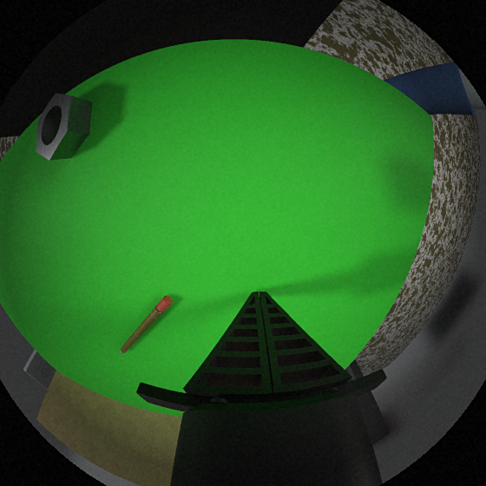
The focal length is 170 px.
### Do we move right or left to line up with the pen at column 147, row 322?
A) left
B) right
A)

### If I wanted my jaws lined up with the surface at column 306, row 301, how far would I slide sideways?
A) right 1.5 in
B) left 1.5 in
A)

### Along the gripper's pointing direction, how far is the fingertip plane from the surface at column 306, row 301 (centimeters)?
0.7 cm

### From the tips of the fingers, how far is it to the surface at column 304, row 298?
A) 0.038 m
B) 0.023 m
A)

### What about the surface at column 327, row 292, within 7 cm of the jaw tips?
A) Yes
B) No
A)

